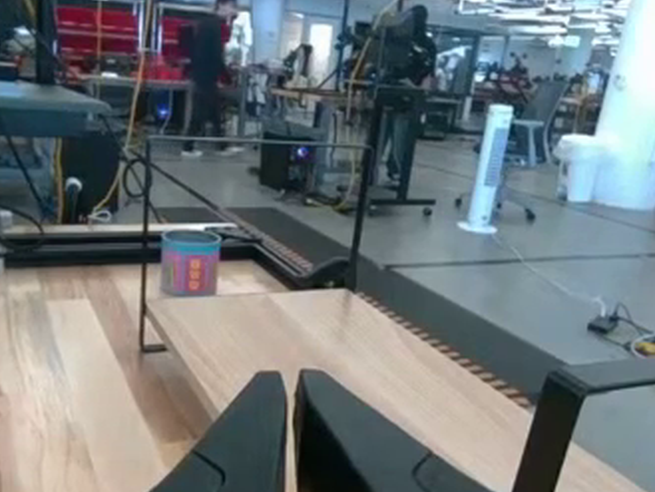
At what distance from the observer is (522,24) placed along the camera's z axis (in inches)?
193.29

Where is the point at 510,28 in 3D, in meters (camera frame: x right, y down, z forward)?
(1.251, -1.514, 4.913)

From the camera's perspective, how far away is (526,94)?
494.3cm

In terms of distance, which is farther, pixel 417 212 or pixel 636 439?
pixel 417 212

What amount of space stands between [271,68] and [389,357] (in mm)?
4239

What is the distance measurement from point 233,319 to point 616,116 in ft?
14.712

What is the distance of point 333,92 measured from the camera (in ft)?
14.469

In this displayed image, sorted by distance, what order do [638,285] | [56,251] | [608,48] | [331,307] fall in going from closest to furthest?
[331,307]
[56,251]
[638,285]
[608,48]

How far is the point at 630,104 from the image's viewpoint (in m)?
4.458

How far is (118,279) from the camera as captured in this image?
2.338 ft

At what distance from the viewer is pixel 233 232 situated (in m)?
0.883

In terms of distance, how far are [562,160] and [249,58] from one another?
2.206 meters

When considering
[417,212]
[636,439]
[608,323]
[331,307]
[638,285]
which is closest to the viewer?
[331,307]

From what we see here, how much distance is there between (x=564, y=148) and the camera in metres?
4.634

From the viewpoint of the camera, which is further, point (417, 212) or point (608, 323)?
point (417, 212)

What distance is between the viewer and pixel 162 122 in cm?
421.1

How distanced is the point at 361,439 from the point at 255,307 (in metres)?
0.487

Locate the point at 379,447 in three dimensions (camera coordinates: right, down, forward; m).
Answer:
(0.006, 0.023, 0.075)

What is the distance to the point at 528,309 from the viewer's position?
300.7 cm

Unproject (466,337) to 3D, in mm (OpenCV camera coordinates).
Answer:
(539, 369, 2668)

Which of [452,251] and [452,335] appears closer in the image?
[452,335]

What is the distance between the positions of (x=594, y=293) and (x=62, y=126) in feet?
9.253

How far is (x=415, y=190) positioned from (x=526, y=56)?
1282 mm
